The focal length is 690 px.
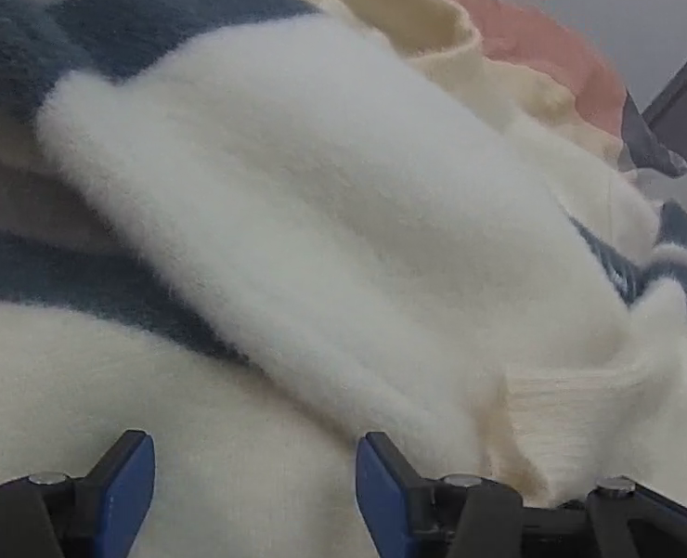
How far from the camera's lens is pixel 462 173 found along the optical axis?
0.244 metres

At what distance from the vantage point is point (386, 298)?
0.213 meters

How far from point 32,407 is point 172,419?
0.035 meters

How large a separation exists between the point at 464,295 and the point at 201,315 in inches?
3.77

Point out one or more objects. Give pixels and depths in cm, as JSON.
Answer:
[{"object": "ribbed cuff", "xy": [556, 420], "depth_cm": 19.9}]

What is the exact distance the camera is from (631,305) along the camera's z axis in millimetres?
315

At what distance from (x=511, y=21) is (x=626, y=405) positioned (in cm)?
57.8

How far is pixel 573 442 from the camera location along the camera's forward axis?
7.73 inches

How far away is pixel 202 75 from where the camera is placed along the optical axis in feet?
0.677

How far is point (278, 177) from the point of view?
20.8cm

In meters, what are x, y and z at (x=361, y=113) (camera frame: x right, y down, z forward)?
(0.007, -0.056, 0.232)

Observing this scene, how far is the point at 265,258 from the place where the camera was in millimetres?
190

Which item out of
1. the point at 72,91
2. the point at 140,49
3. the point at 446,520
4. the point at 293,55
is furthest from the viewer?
the point at 293,55

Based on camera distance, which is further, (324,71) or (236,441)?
(324,71)

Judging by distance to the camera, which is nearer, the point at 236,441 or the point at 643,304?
the point at 236,441

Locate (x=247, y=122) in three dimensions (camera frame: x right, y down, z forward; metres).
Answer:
(-0.029, -0.048, 0.209)

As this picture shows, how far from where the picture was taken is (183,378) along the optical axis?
174 mm

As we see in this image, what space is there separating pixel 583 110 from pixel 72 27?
58.7 centimetres
